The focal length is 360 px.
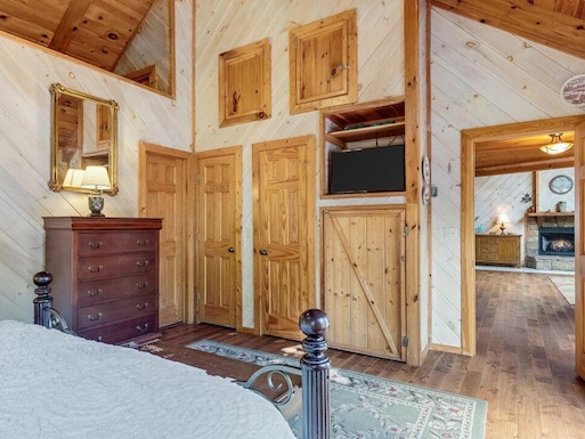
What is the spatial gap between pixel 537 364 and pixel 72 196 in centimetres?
457

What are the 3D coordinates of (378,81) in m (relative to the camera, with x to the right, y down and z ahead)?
(0.83, -1.34, 3.49)

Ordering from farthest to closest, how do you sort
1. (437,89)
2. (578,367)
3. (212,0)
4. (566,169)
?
(566,169), (212,0), (437,89), (578,367)

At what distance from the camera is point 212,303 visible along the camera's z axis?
454cm

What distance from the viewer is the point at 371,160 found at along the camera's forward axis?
3537mm

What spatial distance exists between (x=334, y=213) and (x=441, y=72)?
1.81m

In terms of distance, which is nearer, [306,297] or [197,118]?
[306,297]

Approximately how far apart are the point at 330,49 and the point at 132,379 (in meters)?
3.65

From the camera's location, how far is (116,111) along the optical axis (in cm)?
382

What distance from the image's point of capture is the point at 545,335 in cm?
401

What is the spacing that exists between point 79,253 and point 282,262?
6.47ft

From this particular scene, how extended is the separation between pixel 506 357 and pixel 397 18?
3.36 m

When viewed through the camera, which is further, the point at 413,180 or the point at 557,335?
the point at 557,335

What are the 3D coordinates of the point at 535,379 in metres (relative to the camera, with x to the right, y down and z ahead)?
(1.97, 1.30, 2.91)

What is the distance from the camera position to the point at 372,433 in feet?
7.00

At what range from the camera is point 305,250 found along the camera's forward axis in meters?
3.85

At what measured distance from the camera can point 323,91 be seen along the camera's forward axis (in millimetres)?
3793

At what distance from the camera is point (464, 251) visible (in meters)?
3.56

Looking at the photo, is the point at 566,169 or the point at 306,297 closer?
the point at 306,297

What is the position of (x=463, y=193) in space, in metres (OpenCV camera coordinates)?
(1.70, -0.26, 3.55)

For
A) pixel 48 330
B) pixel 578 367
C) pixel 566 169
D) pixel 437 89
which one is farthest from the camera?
pixel 566 169

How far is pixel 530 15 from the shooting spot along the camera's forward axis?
10.3 feet

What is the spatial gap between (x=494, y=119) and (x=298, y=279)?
252 centimetres
